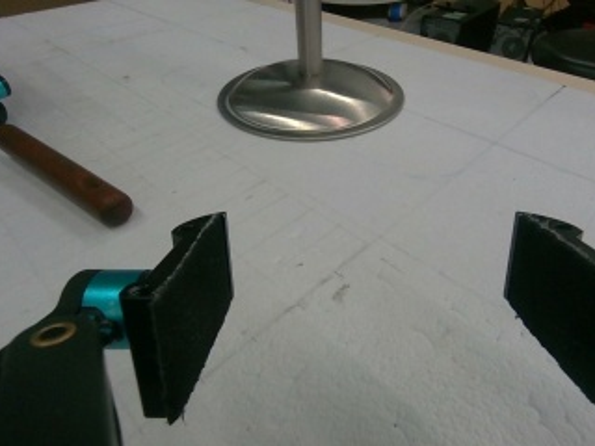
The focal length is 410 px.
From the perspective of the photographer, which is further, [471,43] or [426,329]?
[471,43]

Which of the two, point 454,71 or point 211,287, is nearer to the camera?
point 211,287

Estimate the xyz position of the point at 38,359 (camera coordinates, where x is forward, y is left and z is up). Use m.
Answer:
(0.058, 0.036, -0.019)

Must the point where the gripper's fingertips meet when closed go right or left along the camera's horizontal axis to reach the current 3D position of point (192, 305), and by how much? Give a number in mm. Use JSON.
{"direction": "left", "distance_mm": 38}

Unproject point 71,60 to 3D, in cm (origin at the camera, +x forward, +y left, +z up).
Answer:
(41.3, 22.2, 16.1)

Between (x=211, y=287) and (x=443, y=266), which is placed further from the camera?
(x=443, y=266)

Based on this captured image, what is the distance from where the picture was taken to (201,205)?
0.225 metres

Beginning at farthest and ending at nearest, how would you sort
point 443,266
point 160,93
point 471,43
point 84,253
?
point 471,43 → point 160,93 → point 84,253 → point 443,266

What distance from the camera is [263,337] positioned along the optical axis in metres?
0.159

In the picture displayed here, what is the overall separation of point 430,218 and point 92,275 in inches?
6.51

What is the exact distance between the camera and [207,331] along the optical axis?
0.089 metres

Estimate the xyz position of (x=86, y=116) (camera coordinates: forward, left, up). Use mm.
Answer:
(316, 159, 81)

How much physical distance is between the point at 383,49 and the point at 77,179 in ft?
1.027

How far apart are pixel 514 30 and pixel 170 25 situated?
1427 mm

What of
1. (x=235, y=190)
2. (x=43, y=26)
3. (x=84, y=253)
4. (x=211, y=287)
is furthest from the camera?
(x=43, y=26)

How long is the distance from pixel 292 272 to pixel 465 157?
5.54 inches

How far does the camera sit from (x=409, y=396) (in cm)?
13.7

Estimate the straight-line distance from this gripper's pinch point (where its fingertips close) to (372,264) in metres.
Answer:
0.076

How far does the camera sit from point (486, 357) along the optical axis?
145mm

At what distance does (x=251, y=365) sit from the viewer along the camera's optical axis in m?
0.150

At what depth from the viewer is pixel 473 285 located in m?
0.171

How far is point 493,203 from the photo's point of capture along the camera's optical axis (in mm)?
212

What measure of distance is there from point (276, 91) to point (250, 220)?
13.7cm

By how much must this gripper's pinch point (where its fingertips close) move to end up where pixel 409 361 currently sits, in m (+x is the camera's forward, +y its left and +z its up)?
(0.035, -0.025, -0.045)

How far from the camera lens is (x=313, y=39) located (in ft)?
0.961

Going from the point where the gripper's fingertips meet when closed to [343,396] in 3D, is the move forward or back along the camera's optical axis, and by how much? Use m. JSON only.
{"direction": "forward", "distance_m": 0.027}

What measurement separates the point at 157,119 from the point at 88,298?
0.254 metres
